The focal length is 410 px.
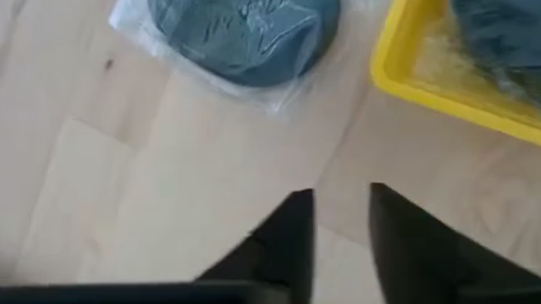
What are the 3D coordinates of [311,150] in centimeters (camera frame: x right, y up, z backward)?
(2.0, 0.1, -19.8)

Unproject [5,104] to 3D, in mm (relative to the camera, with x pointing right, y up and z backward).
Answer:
(-144, 27, -229)

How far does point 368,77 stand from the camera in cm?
18.6

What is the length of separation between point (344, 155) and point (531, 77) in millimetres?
86

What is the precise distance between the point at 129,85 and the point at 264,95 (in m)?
0.072

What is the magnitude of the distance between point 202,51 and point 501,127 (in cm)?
13.4

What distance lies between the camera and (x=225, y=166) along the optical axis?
0.687ft

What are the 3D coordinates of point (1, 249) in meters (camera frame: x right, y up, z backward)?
(-0.154, -0.056, -0.247)

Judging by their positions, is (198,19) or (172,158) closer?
(198,19)

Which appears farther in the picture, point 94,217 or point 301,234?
point 94,217

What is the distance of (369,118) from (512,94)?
0.204 ft

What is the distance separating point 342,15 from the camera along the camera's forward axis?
183mm

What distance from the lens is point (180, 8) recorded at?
19.3cm

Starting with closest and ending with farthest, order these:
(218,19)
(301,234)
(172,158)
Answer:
(301,234)
(218,19)
(172,158)

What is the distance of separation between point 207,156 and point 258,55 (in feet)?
0.192

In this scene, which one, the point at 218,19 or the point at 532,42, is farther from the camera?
the point at 218,19

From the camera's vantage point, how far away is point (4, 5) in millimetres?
219

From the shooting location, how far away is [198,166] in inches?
8.36

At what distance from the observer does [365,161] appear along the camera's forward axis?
0.194 meters

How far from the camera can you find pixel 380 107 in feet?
0.615

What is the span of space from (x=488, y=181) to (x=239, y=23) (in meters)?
0.138

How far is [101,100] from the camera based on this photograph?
0.217 metres

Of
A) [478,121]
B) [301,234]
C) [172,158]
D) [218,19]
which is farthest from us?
[172,158]
